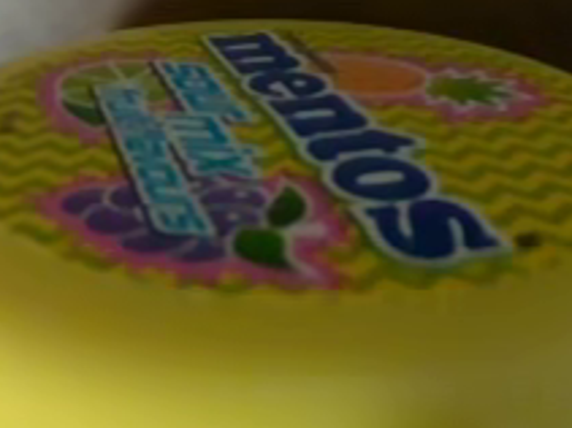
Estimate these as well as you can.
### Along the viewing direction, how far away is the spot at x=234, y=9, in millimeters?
Close to 79 millimeters.

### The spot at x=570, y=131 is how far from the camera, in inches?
About 2.5 inches from the camera.

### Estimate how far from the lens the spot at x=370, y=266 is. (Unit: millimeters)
Maybe 51 millimeters.

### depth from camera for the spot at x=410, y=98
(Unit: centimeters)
6.8 centimeters from the camera.

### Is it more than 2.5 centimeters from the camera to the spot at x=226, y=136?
Yes

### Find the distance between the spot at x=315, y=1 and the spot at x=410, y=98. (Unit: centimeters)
About 1.6 centimeters.

